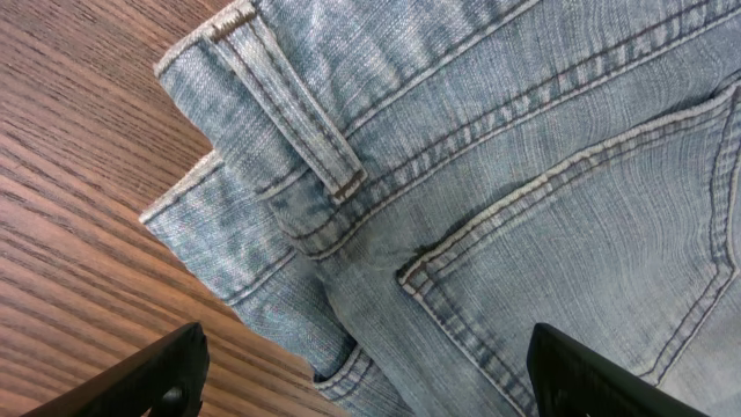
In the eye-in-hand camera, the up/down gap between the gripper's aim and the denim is 2.6 cm up.
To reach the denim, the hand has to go right.
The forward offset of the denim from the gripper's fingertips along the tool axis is 4.0 cm.
